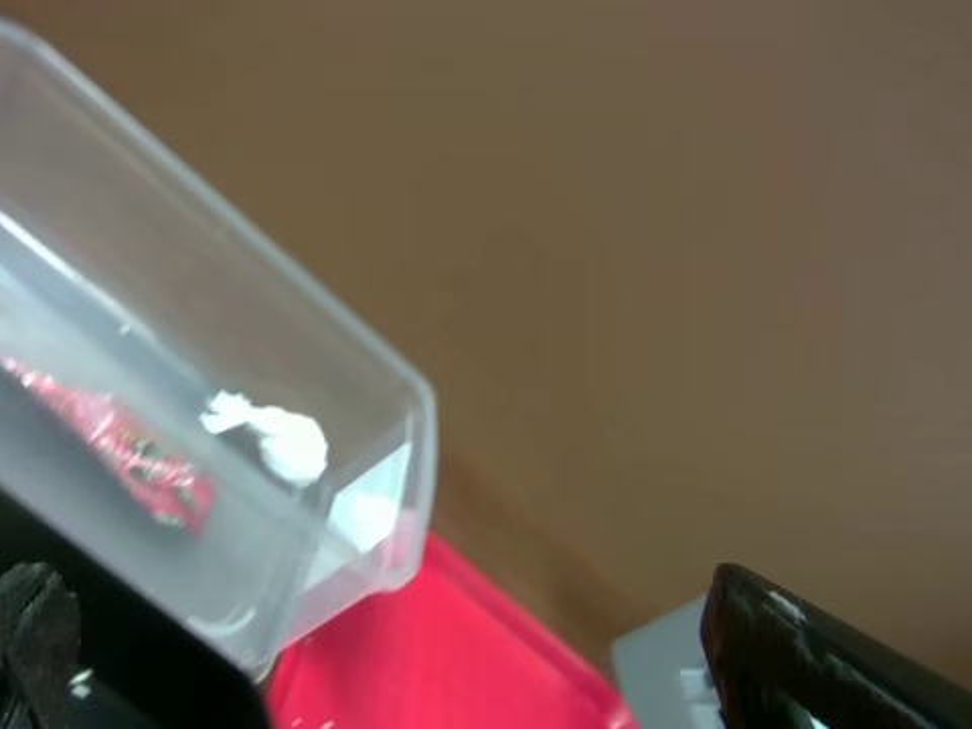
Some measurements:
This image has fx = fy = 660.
Q1. How much should the hand move up or down, in its own frame, to line up with the red tray seen at [436, 659]?
A1. Down by 26.4 centimetres.

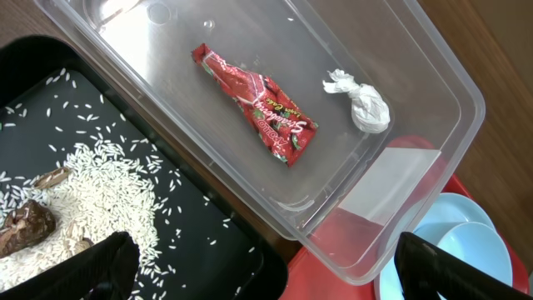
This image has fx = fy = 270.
Q2. How much should the hand move up or down, in its own frame, to line up with the black tray seen at [219, 267]?
A2. Down by 13.4 centimetres.

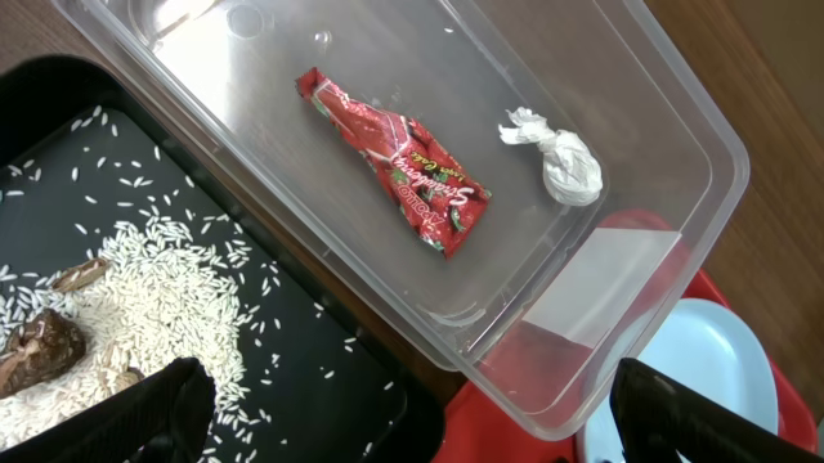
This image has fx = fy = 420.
Q3. How much should the hand move up or down, in its own frame, to line up with the shallow black rectangular tray seen at [348, 416]?
A3. Down by 13.6 centimetres.

